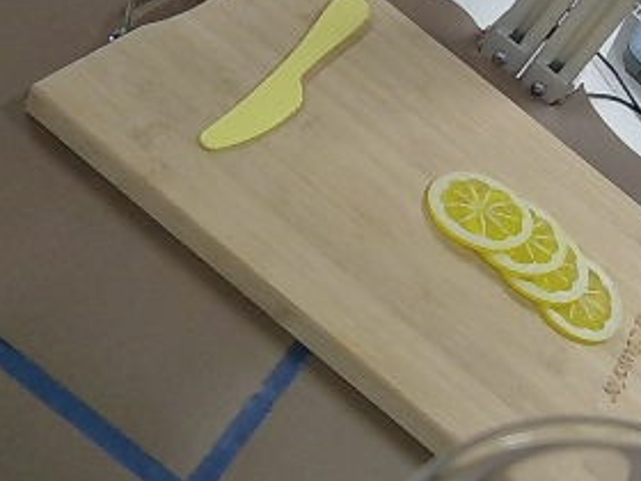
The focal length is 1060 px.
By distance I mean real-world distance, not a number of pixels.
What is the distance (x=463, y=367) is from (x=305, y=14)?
0.757ft

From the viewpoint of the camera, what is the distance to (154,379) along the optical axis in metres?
0.456

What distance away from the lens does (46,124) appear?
506 millimetres

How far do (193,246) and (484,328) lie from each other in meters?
0.146

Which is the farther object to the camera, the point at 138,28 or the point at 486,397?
the point at 138,28

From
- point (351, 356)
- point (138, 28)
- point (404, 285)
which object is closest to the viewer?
point (351, 356)

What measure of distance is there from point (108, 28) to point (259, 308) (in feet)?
0.585

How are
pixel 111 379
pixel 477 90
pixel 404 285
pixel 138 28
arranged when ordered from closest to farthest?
pixel 111 379, pixel 404 285, pixel 138 28, pixel 477 90

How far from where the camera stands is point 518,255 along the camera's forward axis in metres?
0.551

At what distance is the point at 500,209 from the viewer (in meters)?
0.568

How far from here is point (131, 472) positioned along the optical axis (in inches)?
16.93

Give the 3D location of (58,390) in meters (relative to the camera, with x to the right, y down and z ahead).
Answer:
(-0.099, 0.056, 0.438)

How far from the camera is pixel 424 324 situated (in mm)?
510

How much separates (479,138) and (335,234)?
13.7cm

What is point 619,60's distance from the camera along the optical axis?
3.193 ft

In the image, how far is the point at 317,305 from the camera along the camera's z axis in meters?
0.491

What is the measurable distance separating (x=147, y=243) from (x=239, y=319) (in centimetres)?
5.3

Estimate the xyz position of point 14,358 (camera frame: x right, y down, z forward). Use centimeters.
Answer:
(-11.6, 4.4, 43.9)

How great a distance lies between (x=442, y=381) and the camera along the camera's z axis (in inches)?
19.48

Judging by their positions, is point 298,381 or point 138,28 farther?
point 138,28

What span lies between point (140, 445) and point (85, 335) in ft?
0.170

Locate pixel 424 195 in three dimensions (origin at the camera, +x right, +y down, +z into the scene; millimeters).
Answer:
(55, -23, 562)

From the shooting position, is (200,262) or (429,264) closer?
(200,262)
